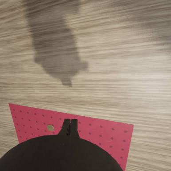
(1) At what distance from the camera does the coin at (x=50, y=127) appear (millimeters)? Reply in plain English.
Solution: The depth is 282 mm.
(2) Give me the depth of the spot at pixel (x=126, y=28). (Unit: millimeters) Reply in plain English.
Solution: The depth is 172 mm.
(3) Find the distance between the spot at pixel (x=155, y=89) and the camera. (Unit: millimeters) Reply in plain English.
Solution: The depth is 192 mm.
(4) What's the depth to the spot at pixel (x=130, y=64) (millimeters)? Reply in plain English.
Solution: The depth is 188 mm.
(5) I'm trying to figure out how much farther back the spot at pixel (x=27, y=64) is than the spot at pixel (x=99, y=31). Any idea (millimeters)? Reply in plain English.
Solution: Approximately 55 mm.
